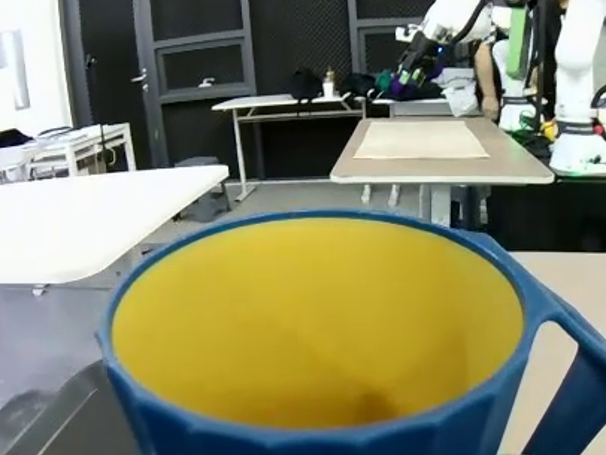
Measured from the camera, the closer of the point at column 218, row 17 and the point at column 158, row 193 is the point at column 158, row 193.
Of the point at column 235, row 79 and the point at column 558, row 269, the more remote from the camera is the point at column 235, row 79.
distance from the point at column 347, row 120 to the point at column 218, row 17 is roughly 150 cm
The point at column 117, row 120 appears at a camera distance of 505 cm.
